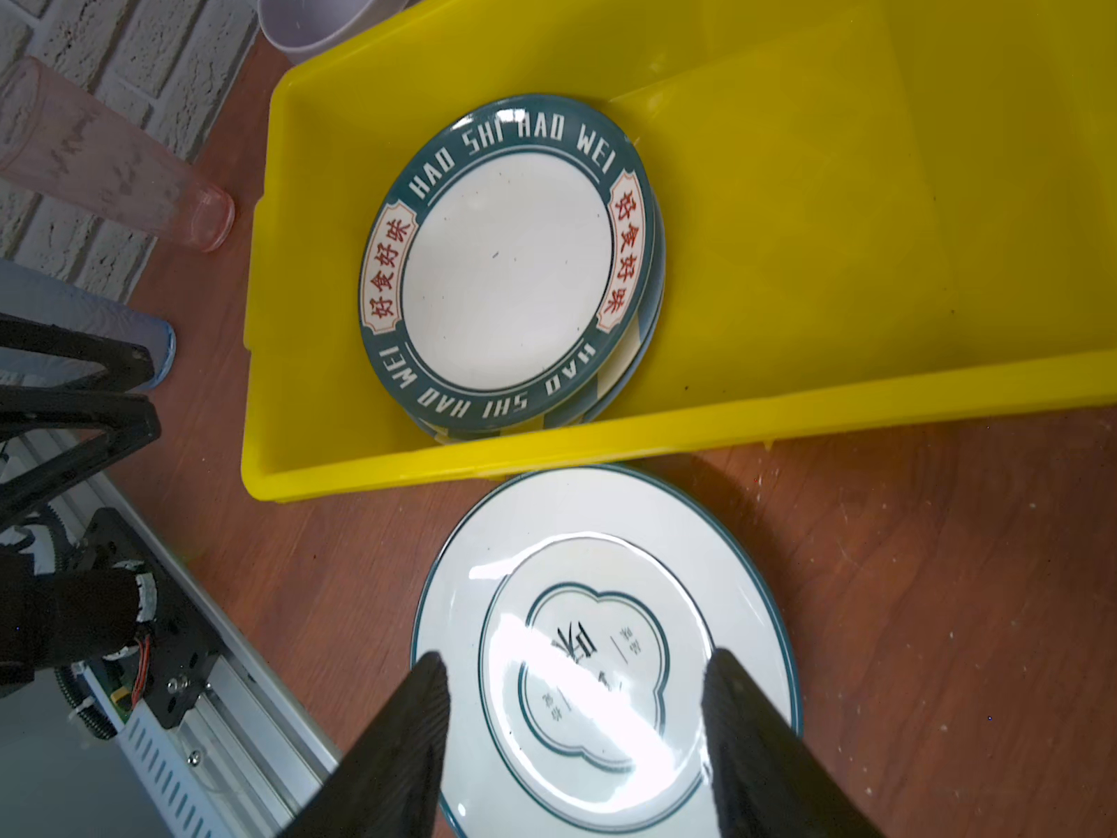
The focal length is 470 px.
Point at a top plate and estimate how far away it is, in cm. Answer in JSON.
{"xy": [505, 272], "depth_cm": 30.5}
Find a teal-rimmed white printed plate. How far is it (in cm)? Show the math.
Location: (589, 586)
Endpoints: (412, 651), (791, 651)
Size in pixels = 791 - 412 = 379 px
Physical size ≈ 20.1 cm
Depth = focal length × physical size / size in pixels = 470 × 20.1 / 379 = 24.9 cm
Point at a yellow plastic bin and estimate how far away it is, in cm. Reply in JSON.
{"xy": [924, 260], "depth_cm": 23.2}
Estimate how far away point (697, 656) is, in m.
0.230
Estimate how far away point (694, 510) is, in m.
0.227
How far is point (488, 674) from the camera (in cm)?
26.5
